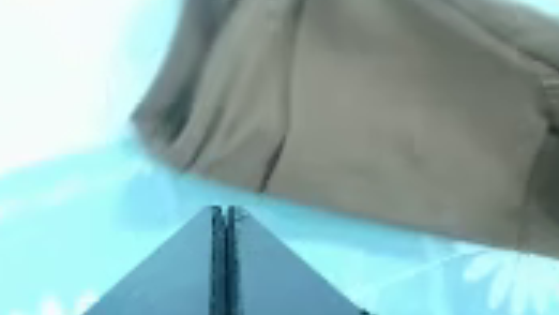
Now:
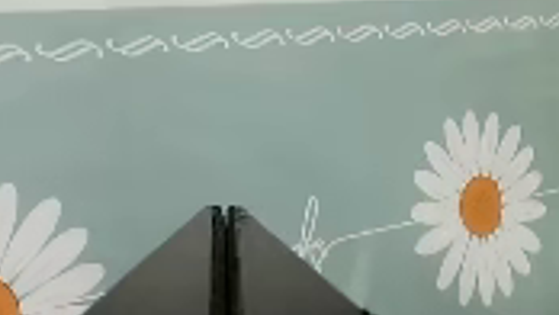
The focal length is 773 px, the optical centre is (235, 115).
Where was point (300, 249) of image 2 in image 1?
[351, 295]
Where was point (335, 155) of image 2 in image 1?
[376, 207]
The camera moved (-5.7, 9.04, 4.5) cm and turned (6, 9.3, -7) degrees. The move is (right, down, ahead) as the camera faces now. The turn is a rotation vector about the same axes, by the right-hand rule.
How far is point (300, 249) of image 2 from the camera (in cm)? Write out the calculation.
In image 1: (351, 295)
Lens distortion: small
Without the rotation = (351, 295) rotated by (-6, -9.3, 7) degrees = (198, 386)
Disparity in y = 386 − 249 = 137 px
Pixels from centre = 386 − 115 = 271 px
Depth = (focal length × move down − pixels from centre × move ahead) ÷ disparity = (773 × 9.04 − 271 × 4.5) ÷ 137 = (6987.92 − 1219.5) ÷ 137 = 5768.42 ÷ 137 = 42.1 cm
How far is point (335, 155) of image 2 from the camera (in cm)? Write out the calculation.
In image 1: (376, 207)
Lens distortion: small
Without the rotation = (376, 207) rotated by (-6, -9.3, 7) degrees = (233, 297)
Disparity in y = 297 − 155 = 142 px
Pixels from centre = 297 − 115 = 182 px
Depth = (focal length × move down − pixels from centre × move ahead) ÷ disparity = (773 × 9.04 − 182 × 4.5) ÷ 142 = (6987.92 − 819) ÷ 142 = 6168.92 ÷ 142 = 43.4 cm
